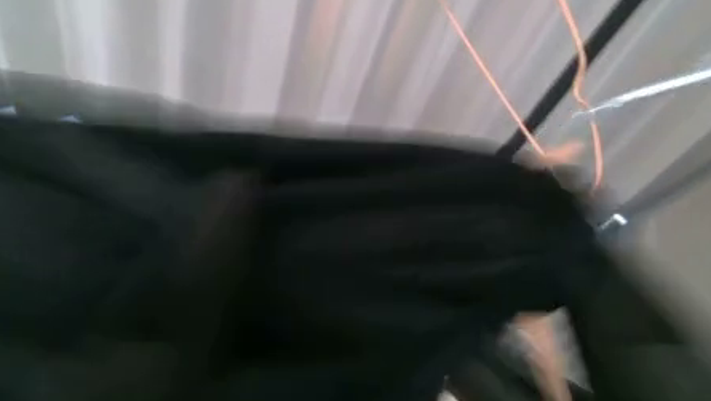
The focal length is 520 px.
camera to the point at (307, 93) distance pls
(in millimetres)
Roughly 1378 millimetres.
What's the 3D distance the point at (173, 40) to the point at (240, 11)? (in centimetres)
~18.6 centimetres
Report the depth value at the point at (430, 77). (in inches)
I'd say 51.7 inches.
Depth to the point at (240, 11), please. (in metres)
Depth: 1.182 metres.
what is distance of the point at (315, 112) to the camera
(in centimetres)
Approximately 142.7 centimetres.
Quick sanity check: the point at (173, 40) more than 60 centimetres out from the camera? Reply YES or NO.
YES
